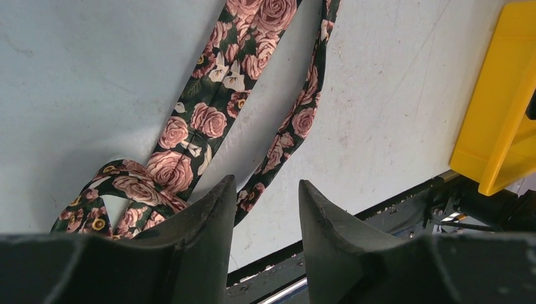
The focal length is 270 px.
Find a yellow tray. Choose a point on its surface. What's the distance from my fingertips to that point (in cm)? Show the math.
Where the fingertips would meet: pixel (265, 185), depth: about 14.9 cm
Yellow tray: pixel (493, 156), depth: about 33.9 cm
Forward = object depth - fingertip depth = 33.9 - 14.9 = 19.0 cm
Right of the fingertips: about 28.5 cm
Down from the fingertips: about -1.3 cm
Total distance = sqrt(forward^2 + right^2 + down^2) = sqrt(19.0^2 + 28.5^2 + (-1.3)^2) = 34.3 cm
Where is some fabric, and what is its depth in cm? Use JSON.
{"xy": [157, 185], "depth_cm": 15.1}
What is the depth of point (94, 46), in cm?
14.0
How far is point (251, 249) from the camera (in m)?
0.259
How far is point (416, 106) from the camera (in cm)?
30.7
